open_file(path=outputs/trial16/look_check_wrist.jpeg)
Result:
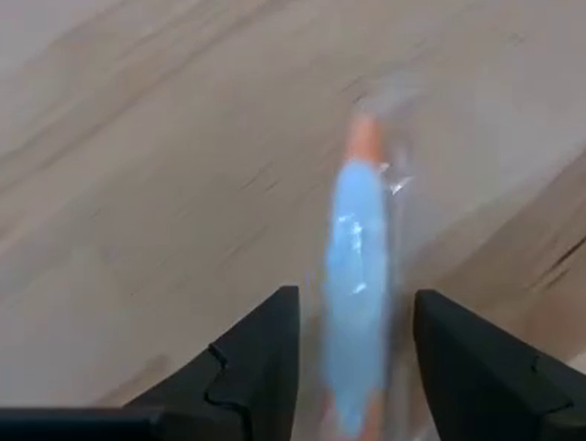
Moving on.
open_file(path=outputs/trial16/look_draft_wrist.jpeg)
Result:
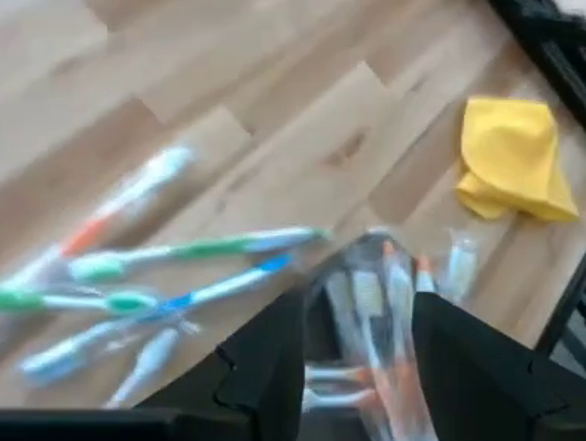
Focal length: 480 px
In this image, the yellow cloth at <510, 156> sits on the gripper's right.
